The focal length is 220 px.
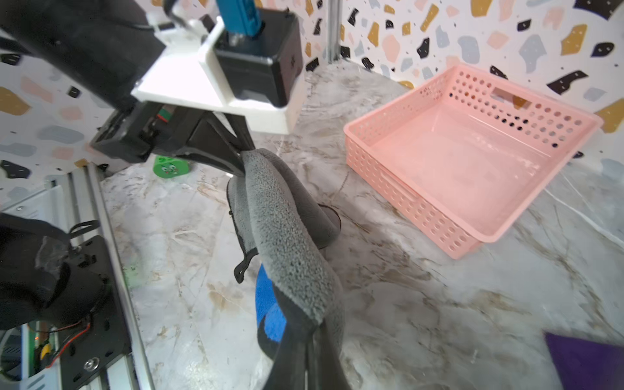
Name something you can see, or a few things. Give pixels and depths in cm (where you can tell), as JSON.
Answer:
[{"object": "tabletop", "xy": [422, 304], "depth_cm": 28.8}, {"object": "cloth", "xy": [290, 236]}]

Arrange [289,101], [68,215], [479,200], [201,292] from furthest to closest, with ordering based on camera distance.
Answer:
[68,215]
[479,200]
[201,292]
[289,101]

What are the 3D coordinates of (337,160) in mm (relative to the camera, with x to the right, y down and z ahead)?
(62, -63, 449)

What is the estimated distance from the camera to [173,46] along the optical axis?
0.126 m

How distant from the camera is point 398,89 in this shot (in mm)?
586

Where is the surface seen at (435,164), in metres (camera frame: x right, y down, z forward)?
(0.248, -0.052, 0.421)

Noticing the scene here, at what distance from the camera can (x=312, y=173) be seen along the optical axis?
43.3 centimetres

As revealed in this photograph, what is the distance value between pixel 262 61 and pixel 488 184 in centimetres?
45.3

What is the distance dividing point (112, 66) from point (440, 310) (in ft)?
1.266

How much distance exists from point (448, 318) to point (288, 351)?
0.297m

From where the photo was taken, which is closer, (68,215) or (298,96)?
(298,96)

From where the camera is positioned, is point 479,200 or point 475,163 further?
point 475,163

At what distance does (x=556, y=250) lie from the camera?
31.7 cm

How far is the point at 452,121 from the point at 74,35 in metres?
0.584

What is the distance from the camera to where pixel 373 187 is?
394 mm

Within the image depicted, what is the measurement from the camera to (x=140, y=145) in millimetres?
132

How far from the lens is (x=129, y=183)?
0.445 metres

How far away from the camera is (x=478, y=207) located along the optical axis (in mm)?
362
